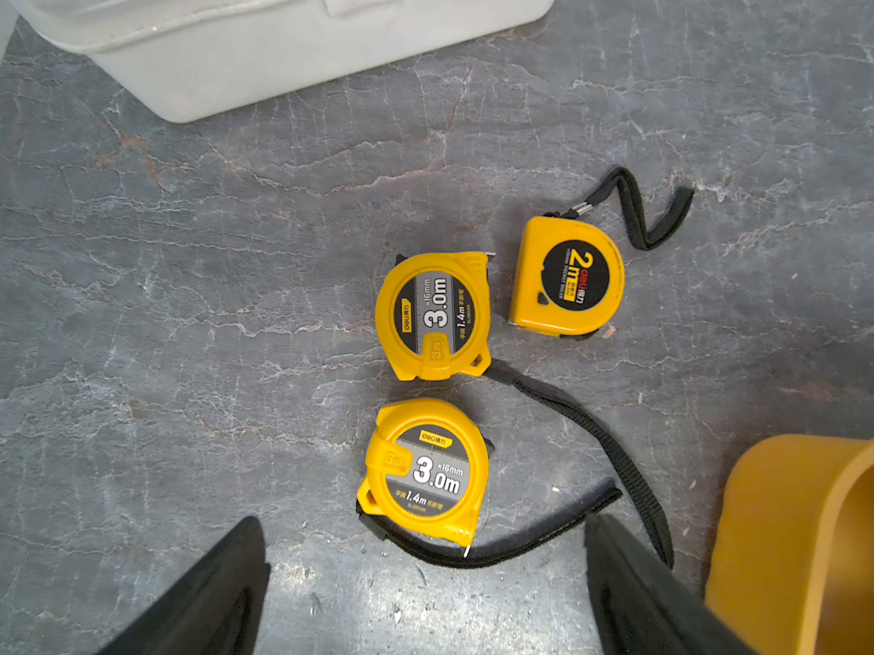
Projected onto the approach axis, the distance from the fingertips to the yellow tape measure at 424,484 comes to 67 mm.
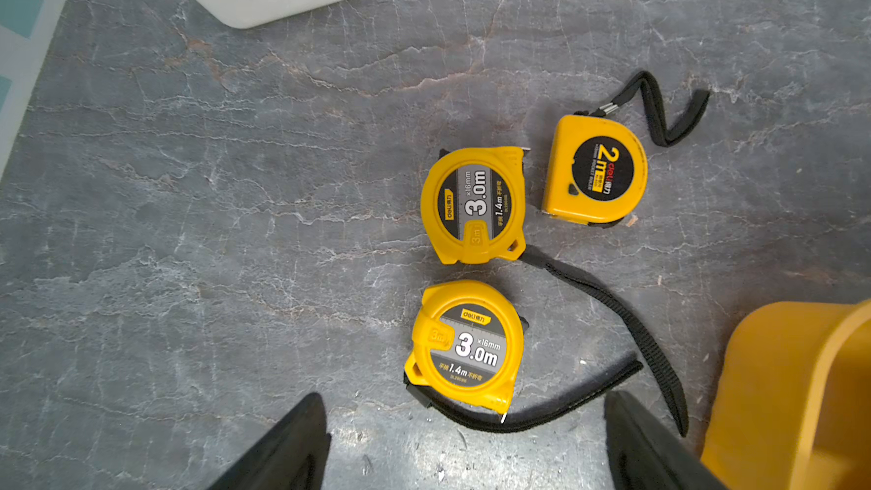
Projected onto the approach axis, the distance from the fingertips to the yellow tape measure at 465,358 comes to 63 mm.
